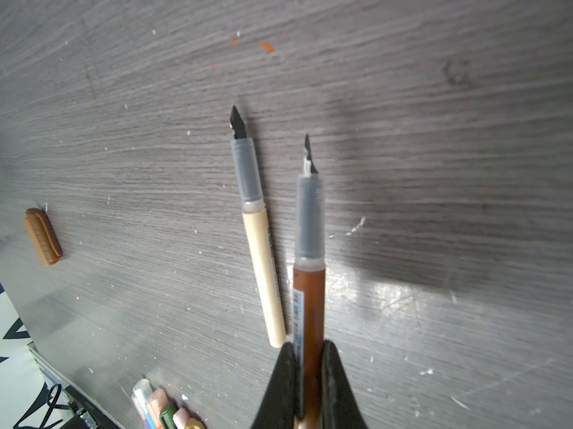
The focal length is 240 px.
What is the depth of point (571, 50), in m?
0.065
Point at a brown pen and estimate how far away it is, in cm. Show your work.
Pixel: (305, 341)
Edges: (293, 281), (325, 282)
Size in pixels = √((325 - 293)² + (282 - 281)²) = 32 px
Physical size ≈ 1.0 cm
Distance from the camera = focal length · physical size / size in pixels = 240 · 1.0 / 32 = 7.5 cm
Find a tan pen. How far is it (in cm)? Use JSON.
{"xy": [255, 213], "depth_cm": 12.0}
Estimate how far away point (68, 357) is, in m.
0.461
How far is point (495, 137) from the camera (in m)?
0.077
